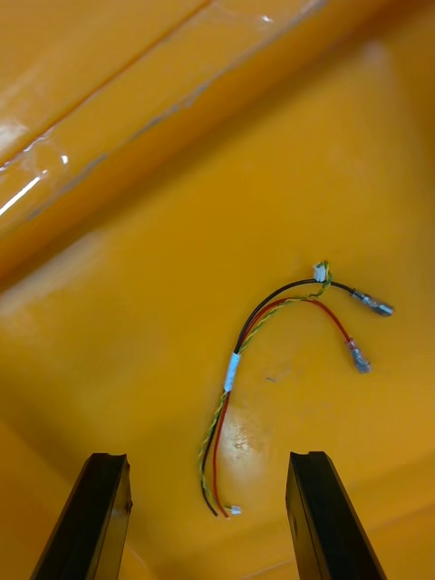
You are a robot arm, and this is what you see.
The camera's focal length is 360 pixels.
Range to the spot at pixel (178, 489)? Answer in a sentence.
Judging by eye, the spot at pixel (178, 489) is 232mm from the camera.
Estimate the camera's range to the spot at pixel (344, 219). Answer in a sentence.
The spot at pixel (344, 219) is at a depth of 173mm.
Please tell me the depth of the spot at pixel (186, 98) as seen from the camera. Answer in a sentence.
The range from the camera to the spot at pixel (186, 98) is 100mm.
